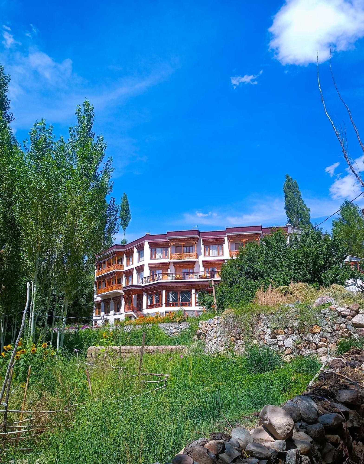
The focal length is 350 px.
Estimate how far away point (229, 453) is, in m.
3.115
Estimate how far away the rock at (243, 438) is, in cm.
343.2
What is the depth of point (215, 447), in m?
3.133
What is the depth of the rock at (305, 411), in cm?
396.3
